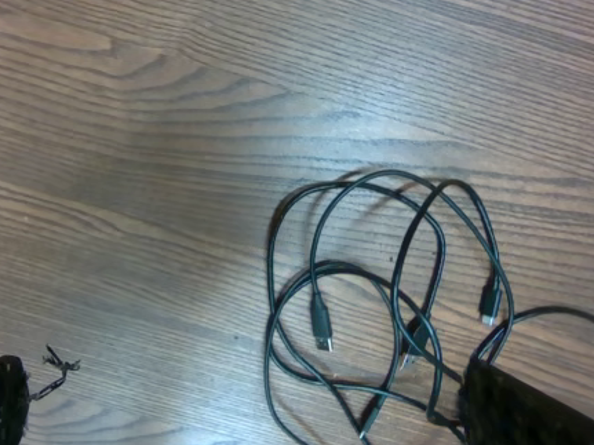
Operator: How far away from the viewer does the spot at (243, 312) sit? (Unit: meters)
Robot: about 0.353 meters
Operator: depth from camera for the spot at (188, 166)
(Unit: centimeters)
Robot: about 33.0 centimeters
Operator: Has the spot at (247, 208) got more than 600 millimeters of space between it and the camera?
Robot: no
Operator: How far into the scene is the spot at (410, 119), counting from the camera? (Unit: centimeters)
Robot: about 34.2 centimeters
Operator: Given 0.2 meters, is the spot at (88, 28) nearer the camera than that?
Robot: no
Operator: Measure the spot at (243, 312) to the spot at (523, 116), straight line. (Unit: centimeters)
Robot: about 25.8 centimeters
